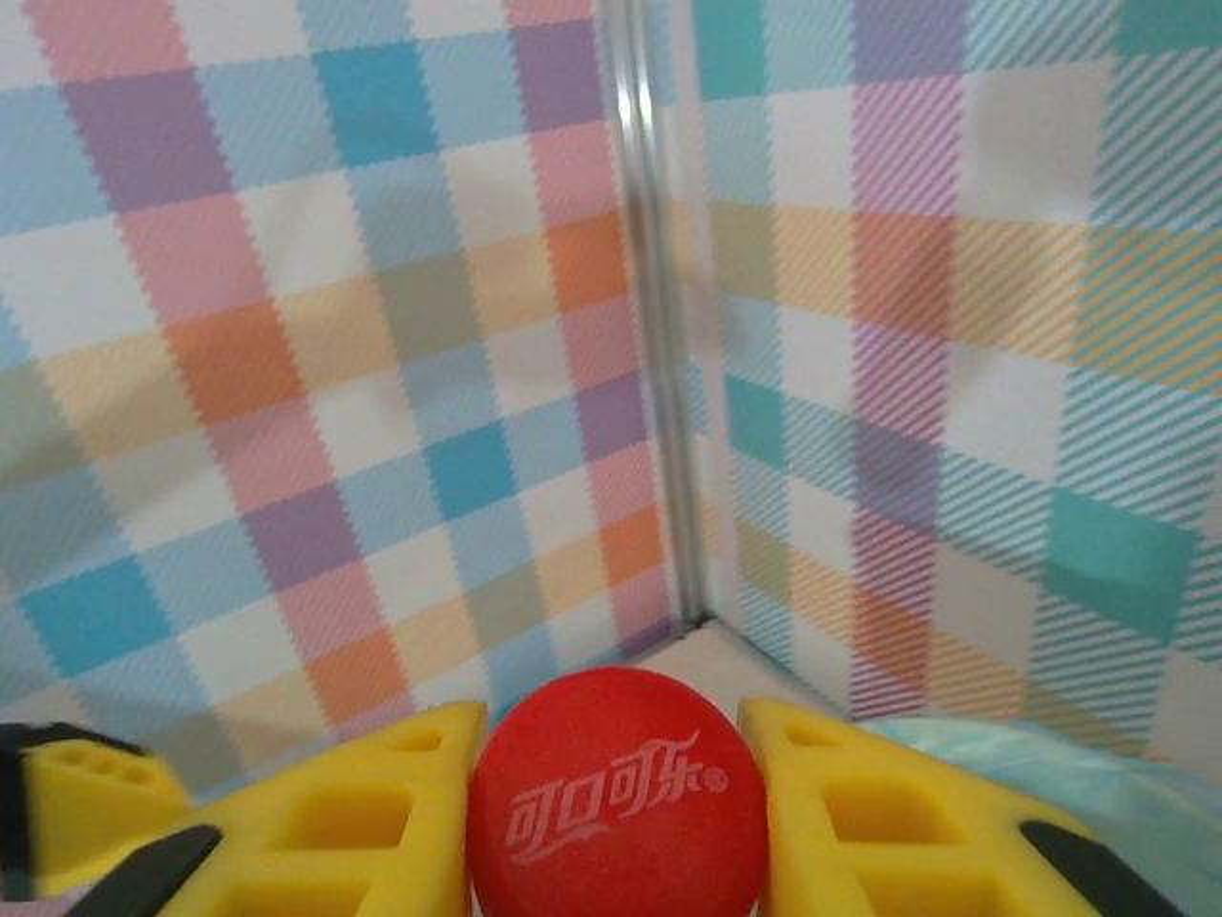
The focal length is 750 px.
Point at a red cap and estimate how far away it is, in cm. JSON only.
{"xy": [617, 803], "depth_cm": 6.8}
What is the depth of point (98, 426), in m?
0.589
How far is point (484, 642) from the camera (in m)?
0.857
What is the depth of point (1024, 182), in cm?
45.9
